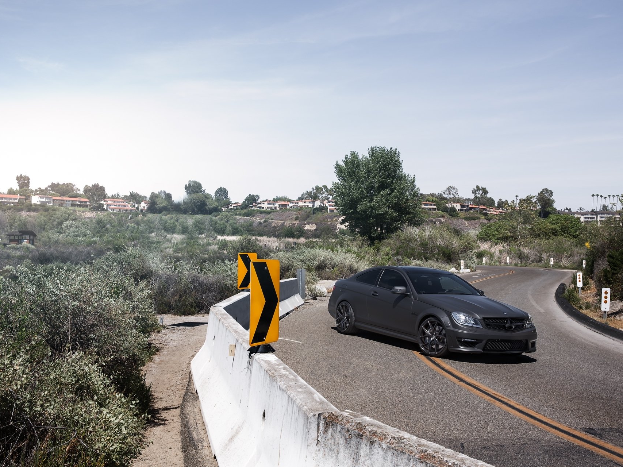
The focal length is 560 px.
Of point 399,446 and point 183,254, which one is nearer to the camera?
point 399,446

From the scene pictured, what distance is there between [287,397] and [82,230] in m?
42.1

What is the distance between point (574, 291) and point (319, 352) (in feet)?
50.1

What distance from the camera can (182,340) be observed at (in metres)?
13.1

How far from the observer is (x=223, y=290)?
749 inches

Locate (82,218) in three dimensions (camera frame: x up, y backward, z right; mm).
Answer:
(1229, -47311, -19037)

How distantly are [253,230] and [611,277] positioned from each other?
1773 inches

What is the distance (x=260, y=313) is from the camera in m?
5.97

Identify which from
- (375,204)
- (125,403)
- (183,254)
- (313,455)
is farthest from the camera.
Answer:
(375,204)

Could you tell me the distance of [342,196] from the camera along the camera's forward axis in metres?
61.9

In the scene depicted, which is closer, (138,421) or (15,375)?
(15,375)

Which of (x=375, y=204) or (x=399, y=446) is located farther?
(x=375, y=204)

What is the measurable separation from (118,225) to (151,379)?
134 ft

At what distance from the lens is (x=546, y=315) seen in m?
17.5

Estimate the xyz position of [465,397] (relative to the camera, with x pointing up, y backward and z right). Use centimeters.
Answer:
(-209, -711, 195)

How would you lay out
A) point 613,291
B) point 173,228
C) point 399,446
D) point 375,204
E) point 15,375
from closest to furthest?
point 399,446
point 15,375
point 613,291
point 173,228
point 375,204

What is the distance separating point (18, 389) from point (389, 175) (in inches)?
2296

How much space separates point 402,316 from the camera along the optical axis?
1056 cm

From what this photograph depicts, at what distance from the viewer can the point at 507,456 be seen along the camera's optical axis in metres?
5.02

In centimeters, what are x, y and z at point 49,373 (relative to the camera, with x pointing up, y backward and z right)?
(-157, -638, -294)

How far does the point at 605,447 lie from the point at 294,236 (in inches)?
2179

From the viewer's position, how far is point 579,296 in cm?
2097

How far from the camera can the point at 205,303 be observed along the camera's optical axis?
59.9ft
